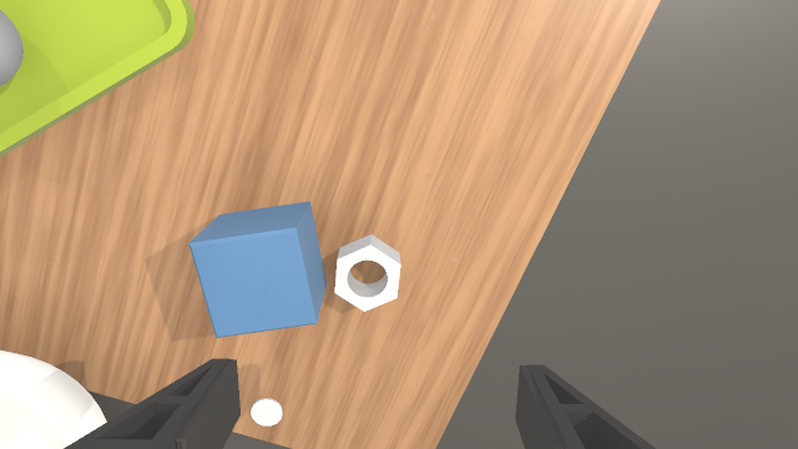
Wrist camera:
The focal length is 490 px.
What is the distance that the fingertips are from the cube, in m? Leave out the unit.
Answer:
0.098
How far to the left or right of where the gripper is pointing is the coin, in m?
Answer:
left by 0.074
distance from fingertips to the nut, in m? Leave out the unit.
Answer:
0.124
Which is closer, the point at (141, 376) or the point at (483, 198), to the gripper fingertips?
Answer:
point at (483, 198)
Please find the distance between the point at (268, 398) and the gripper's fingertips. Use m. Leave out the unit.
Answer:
0.176
